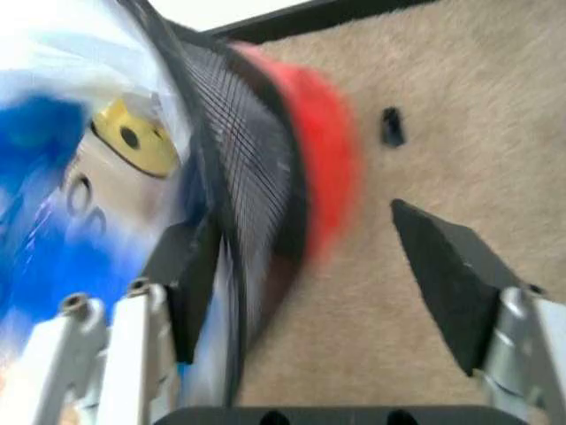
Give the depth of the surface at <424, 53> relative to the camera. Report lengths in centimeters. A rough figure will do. 47 cm
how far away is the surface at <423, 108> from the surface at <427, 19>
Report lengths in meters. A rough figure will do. 0.13 m
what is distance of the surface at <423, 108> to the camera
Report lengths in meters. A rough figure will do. 0.45 m
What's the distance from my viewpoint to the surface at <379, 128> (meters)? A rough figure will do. 0.46 m
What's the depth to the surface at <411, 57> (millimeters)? 473 mm
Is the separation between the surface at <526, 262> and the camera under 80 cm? yes
